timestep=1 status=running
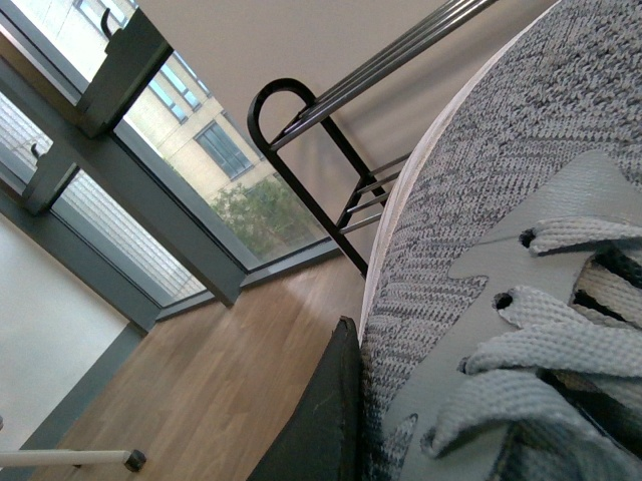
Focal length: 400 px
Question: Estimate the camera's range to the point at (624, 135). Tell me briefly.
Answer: Looks like 2.9 inches.

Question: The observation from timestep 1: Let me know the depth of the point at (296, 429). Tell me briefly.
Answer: About 2.7 inches from the camera.

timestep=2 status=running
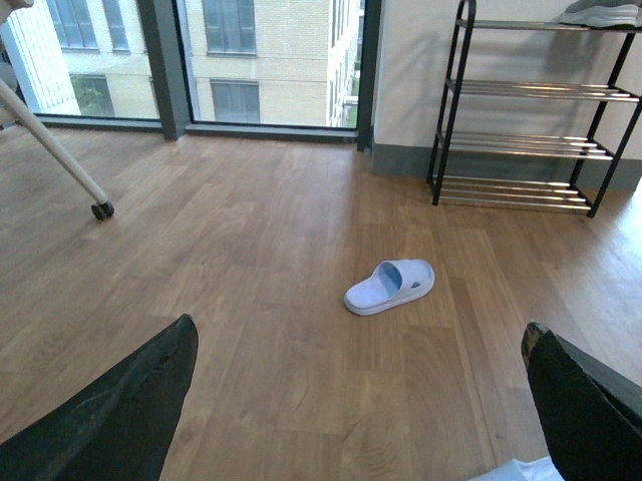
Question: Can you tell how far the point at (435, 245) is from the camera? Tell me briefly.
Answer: About 42.3 inches from the camera.

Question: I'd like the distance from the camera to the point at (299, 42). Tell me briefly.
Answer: About 66.3 inches.

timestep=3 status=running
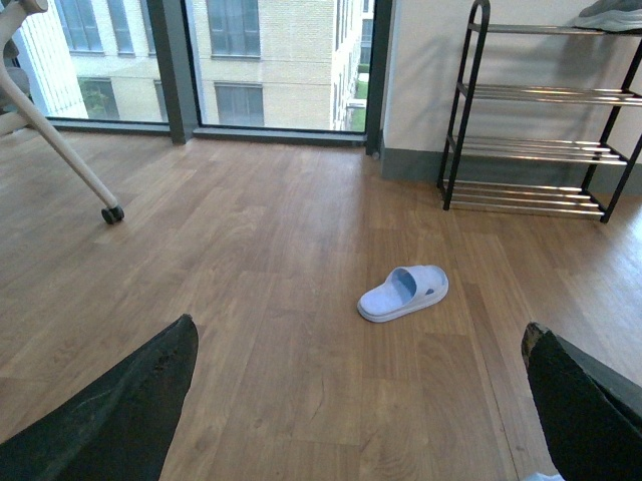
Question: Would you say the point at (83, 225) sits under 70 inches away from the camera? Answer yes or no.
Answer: Yes

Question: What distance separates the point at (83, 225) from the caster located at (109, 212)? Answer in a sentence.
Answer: It's about 4.0 inches.

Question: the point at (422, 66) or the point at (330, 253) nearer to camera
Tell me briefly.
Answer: Going with the point at (330, 253).

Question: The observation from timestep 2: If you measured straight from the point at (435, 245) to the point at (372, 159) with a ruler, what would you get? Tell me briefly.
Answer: 20.2 inches

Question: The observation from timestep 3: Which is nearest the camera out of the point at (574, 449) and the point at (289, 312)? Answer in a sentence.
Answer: The point at (574, 449) is in front.

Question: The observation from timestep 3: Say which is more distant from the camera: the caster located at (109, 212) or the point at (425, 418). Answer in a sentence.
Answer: My answer is the caster located at (109, 212).

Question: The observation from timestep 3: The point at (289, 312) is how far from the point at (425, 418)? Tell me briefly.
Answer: Around 13.5 inches.

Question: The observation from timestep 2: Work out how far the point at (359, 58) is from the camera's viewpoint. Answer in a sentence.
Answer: It's 65.7 inches away.

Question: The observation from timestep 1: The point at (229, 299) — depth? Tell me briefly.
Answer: 62.5 inches from the camera.

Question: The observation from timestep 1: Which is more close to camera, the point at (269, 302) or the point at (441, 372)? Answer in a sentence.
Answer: It's the point at (441, 372).

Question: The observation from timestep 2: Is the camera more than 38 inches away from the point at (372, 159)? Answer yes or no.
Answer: Yes

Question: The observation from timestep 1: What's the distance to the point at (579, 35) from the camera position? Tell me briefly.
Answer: Roughly 3.7 inches.

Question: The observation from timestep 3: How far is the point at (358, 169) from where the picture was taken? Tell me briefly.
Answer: 60.8 inches.

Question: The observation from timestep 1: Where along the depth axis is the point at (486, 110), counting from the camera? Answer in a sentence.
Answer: That's 4.1 inches.

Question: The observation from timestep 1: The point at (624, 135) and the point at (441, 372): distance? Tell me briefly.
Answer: Looks like 2.2 inches.

